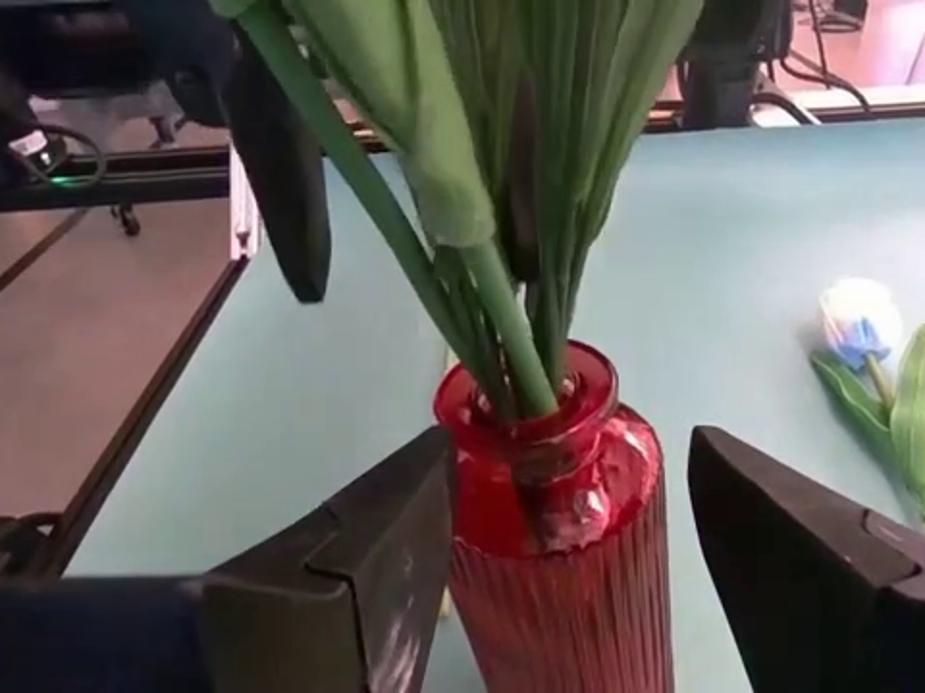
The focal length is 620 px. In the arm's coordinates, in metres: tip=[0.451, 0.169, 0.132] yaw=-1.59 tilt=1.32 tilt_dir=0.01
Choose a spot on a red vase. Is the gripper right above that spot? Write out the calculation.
Red vase: at (559, 559)
Where the gripper would land: (578, 453)
Gap right in the picture ≈ -0.005 m
Gap up in the picture ≈ -0.009 m
Picture right, in the arm's axes = (cos(yaw), sin(yaw)) = (cos(-1.59), sin(-1.59)) = (-0.019, -1.000)
Picture up, in the arm's axes = (-sin(yaw), cos(yaw)) = (1.000, -0.019)
Move = gap right × picture right + gap up × picture up = -0.005 × (-0.019, -1.000) + (-0.009) × (1.000, -0.019) = (-0.009, 0.005) m
Goal = tip + move = (0.451, 0.169) + (-0.009, 0.005) = (0.442, 0.174) m
Length of the move = √((-0.009)² + 0.005²) = 0.010 m
Lined up (within 0.02 m)? 0.010 < 0.02, so yes
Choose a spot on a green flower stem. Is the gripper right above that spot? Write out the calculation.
Green flower stem: at (881, 378)
Where the gripper would land: (578, 453)
Gap right in the picture ≈ 0.148 m
Gap up in the picture ≈ 0.151 m
Picture right, in the arm's axes = (cos(yaw), sin(yaw)) = (cos(-1.59), sin(-1.59)) = (-0.019, -1.000)
Picture up, in the arm's axes = (-sin(yaw), cos(yaw)) = (1.000, -0.019)
Move = gap right × picture right + gap up × picture up = 0.148 × (-0.019, -1.000) + 0.151 × (1.000, -0.019) = (0.148, -0.151) m
Goal = tip + move = (0.451, 0.169) + (0.148, -0.151) = (0.599, 0.018) m
Length of the move = √(0.148² + (-0.151)²) = 0.211 m
Lined up (within 0.02 m)? 0.211 ≥ 0.02, so no
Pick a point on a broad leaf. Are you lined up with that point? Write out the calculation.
Broad leaf: at (916, 441)
Where the gripper would land: (578, 453)
Gap right in the picture ≈ 0.143 m
Gap up in the picture ≈ 0.110 m
Picture right, in the arm's axes = (cos(yaw), sin(yaw)) = (cos(-1.59), sin(-1.59)) = (-0.019, -1.000)
Picture up, in the arm's axes = (-sin(yaw), cos(yaw)) = (1.000, -0.019)
Move = gap right × picture right + gap up × picture up = 0.143 × (-0.019, -1.000) + 0.110 × (1.000, -0.019) = (0.107, -0.145) m
Goal = tip + move = (0.451, 0.169) + (0.107, -0.145) = (0.558, 0.024) m
Length of the move = √(0.107² + (-0.145)²) = 0.180 m
Lined up (within 0.02 m)? 0.180 ≥ 0.02, so no
